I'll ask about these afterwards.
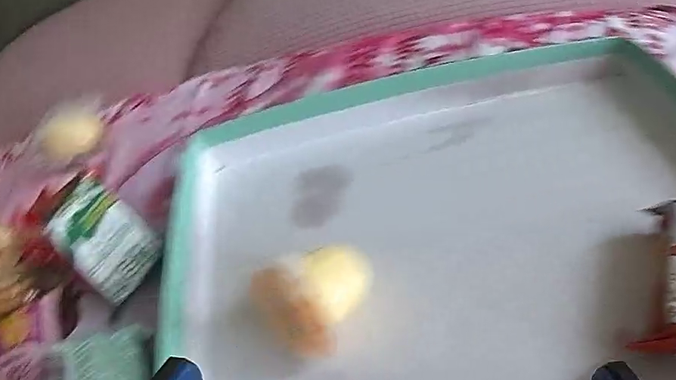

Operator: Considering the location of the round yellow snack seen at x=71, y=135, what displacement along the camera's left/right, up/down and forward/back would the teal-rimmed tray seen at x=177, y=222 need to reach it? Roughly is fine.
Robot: left: 151mm; up: 71mm; forward: 90mm
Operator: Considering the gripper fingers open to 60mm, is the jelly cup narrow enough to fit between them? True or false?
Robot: true
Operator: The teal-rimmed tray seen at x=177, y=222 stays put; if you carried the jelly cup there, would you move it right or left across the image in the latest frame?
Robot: left
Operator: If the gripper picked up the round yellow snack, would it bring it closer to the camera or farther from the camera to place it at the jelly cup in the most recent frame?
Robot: closer
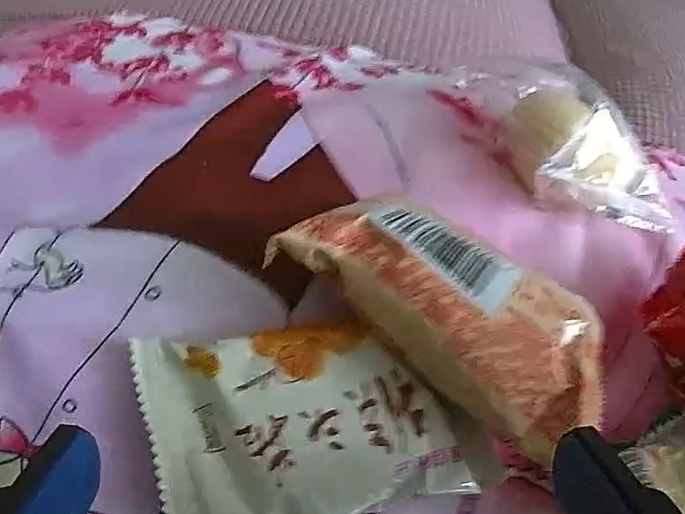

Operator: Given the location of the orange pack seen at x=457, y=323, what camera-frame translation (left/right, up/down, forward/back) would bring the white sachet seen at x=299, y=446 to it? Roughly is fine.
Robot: right: 38mm; up: 31mm; back: 3mm
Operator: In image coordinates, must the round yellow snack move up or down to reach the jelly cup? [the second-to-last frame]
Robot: down
